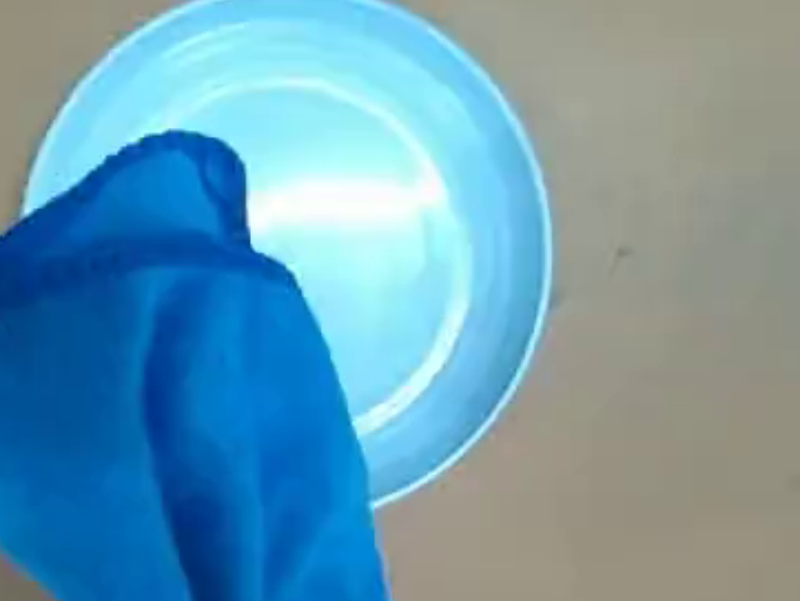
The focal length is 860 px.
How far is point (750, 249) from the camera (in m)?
0.363
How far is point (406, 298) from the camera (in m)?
0.342
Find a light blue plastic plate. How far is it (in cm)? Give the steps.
Position in the image: (397, 198)
Edge pixels: (129, 36), (525, 364)
Size in the image = sqrt((525 - 129)^2 + (364 - 36)^2) = 514 px
Physical size ≈ 18.9 cm
Depth = focal length * physical size / size in the image = 860 * 18.9 / 514 = 31.6 cm
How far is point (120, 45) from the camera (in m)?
0.295
